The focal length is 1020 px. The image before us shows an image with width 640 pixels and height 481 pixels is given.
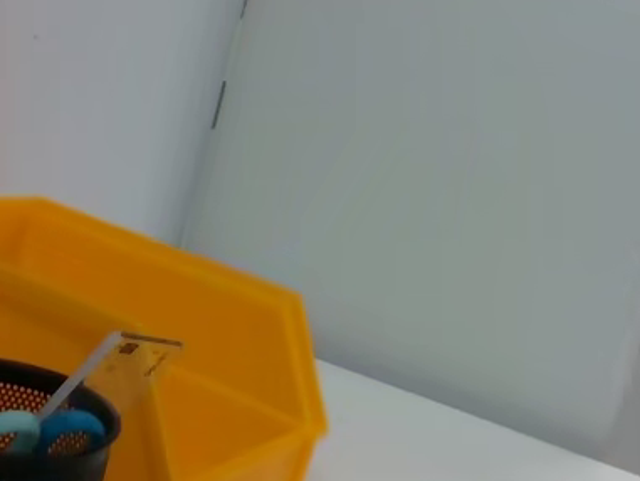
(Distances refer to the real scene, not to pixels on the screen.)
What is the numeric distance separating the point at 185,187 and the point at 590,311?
0.36m

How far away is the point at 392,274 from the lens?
0.87 meters

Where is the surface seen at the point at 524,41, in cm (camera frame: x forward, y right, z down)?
(82.4, 16.4, -16.0)

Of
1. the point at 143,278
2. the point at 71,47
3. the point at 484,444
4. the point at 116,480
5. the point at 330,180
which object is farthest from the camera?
the point at 330,180

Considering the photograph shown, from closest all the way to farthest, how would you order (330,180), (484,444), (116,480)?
(116,480)
(484,444)
(330,180)

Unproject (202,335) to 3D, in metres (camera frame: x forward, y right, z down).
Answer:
(0.539, -0.062, 0.050)

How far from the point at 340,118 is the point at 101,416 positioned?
21.86 inches

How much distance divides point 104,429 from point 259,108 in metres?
0.58

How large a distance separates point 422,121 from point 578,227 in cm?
15.3

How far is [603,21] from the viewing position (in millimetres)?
805

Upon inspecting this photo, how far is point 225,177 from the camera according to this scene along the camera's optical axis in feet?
2.98

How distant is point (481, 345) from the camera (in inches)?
33.52

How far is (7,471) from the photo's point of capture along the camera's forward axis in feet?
0.99

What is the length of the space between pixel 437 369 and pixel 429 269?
0.274 feet

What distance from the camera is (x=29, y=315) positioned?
1.416 ft

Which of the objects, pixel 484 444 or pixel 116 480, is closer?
pixel 116 480

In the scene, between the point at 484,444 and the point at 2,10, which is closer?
the point at 2,10

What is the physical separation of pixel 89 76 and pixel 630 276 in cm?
44.1

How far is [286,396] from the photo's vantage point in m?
0.52

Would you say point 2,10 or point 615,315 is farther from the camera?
point 615,315

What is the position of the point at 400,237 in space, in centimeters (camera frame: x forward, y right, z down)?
(86.6, 6.8, -0.2)

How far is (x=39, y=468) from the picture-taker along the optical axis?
11.99 inches

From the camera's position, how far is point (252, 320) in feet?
1.73
